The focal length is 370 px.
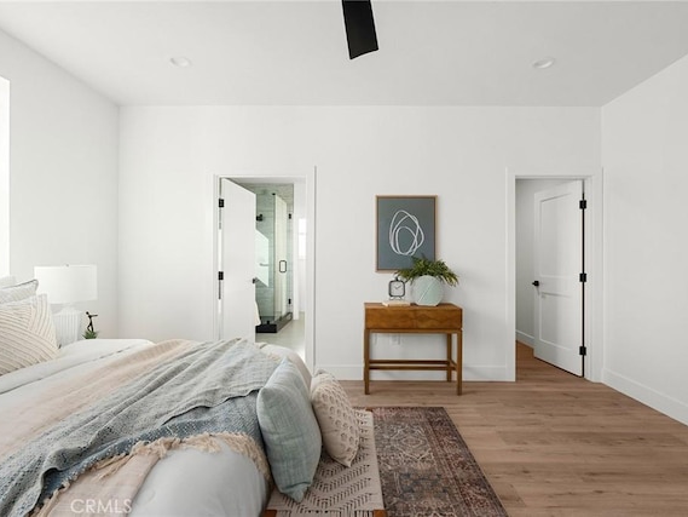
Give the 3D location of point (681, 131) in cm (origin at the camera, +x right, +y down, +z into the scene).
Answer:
(248, -93, 267)

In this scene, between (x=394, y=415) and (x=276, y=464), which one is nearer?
(x=276, y=464)

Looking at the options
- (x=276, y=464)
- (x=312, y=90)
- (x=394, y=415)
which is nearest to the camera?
(x=276, y=464)

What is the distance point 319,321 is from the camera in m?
3.60

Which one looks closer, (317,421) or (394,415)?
(317,421)

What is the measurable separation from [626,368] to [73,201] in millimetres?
4930

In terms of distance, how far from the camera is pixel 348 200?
11.8 feet

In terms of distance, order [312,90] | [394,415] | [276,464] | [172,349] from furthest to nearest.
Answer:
[312,90]
[394,415]
[172,349]
[276,464]

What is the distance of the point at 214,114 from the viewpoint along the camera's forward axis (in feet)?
11.8

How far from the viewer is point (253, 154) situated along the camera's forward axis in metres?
3.61

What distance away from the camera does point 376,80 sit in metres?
3.06

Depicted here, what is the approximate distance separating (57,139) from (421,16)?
285cm

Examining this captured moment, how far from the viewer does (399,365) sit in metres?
3.53

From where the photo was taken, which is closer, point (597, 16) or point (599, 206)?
point (597, 16)

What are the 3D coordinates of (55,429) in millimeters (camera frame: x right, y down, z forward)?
(-900, 531, 1171)

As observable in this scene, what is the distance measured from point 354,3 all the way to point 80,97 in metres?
2.85

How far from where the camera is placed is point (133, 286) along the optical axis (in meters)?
3.66

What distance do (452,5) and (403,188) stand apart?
1.64m

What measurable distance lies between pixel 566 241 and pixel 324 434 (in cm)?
348

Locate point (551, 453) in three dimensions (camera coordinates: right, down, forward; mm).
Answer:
(1263, 1181, 2223)

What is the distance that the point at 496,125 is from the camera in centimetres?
355

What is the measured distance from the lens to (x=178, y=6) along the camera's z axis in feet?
7.22

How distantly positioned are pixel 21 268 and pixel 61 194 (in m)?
0.66
